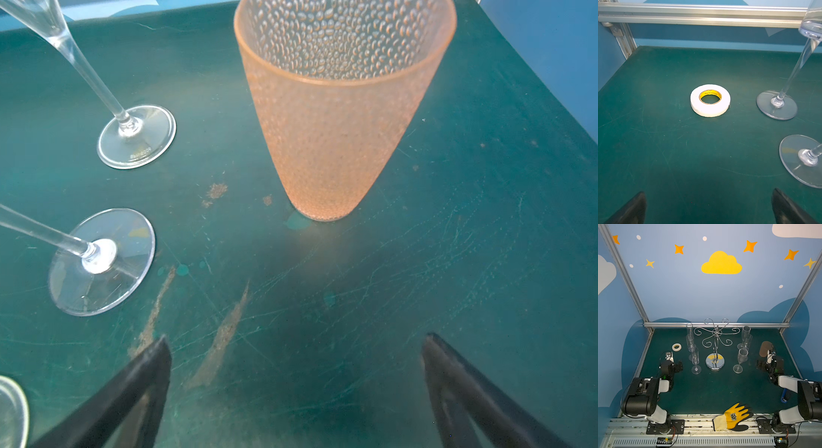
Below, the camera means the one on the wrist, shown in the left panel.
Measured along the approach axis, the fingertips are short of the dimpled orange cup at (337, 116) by 1.2 in.
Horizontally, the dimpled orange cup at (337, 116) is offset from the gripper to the right.
